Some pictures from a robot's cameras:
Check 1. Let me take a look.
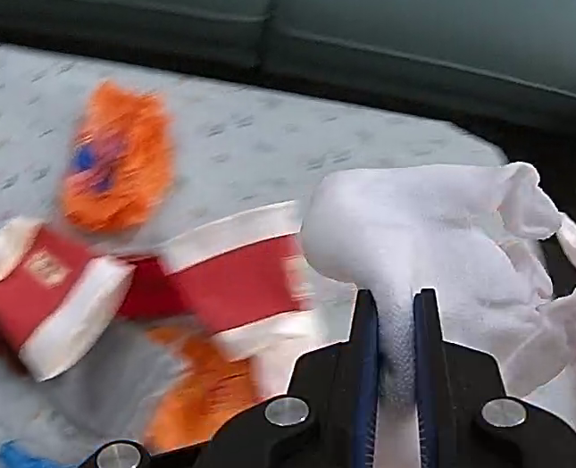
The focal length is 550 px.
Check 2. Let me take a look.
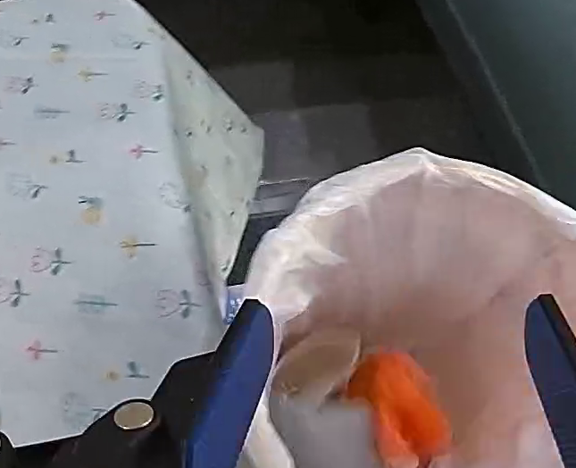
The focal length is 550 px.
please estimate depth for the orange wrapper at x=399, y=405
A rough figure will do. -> That's 35 cm.
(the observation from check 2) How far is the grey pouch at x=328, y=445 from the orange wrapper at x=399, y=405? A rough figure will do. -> Approximately 6 cm.
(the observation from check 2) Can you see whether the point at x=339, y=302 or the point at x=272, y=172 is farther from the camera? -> The point at x=272, y=172 is farther.
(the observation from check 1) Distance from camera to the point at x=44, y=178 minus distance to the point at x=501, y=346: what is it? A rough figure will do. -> Estimated 30 cm.
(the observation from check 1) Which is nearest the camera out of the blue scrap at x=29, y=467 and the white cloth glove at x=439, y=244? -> Looks like the white cloth glove.
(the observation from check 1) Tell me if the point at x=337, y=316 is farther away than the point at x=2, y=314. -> Yes
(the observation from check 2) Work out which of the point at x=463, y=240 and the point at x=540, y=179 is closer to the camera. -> The point at x=463, y=240 is nearer the lens.
